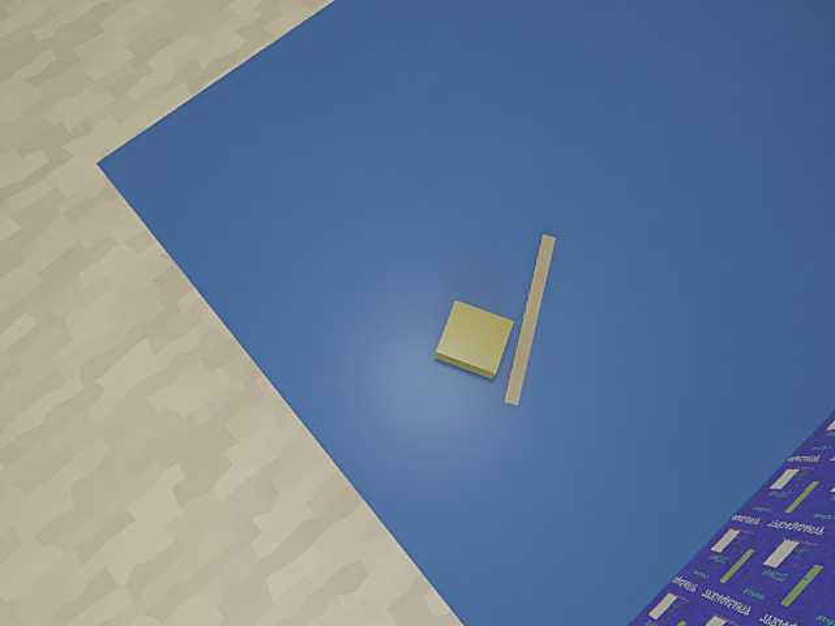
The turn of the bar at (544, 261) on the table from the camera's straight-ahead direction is 16°.
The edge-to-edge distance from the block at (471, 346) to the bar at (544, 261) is 11 millimetres.
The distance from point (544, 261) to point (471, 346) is 118 millimetres.
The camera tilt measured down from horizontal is 75°.
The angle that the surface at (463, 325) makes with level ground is 0°.
